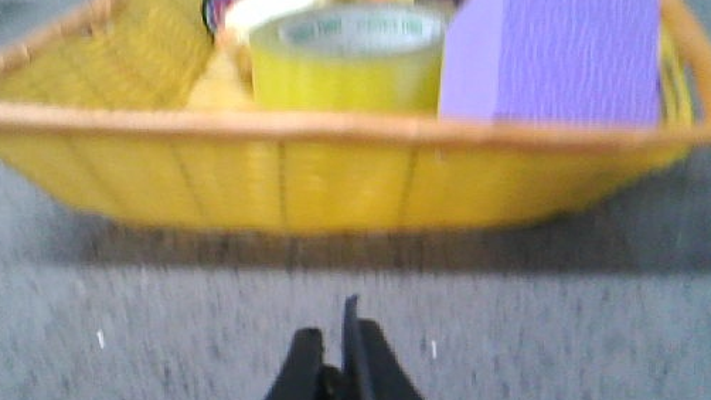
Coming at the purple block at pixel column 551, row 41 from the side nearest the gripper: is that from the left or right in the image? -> Left.
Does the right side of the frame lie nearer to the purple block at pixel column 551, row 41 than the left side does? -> Yes.
